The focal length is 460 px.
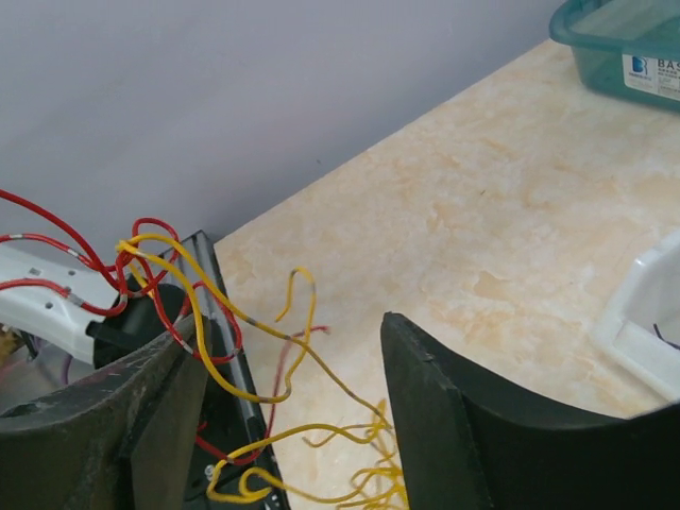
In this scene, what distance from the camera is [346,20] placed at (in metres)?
0.623

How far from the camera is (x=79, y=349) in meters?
0.354

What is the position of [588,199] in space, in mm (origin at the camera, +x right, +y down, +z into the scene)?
(239, -54, 458)

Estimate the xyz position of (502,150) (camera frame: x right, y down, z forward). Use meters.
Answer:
(0.191, -0.124, 0.559)

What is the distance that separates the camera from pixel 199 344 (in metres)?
0.127

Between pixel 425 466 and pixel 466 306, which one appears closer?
pixel 425 466

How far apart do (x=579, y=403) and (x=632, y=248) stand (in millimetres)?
153

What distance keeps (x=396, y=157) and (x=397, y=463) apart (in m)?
0.408

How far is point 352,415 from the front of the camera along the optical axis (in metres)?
0.393

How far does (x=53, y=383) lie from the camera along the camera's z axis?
0.577 meters

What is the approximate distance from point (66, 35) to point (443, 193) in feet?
1.561

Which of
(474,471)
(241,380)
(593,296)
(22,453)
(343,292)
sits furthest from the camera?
(343,292)

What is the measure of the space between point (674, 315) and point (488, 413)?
347 mm

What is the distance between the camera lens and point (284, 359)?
18.36 inches

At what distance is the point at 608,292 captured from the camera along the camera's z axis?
1.258ft

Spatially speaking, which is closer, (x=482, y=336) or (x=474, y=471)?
(x=474, y=471)

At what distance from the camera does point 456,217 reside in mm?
512

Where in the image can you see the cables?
(380, 473)
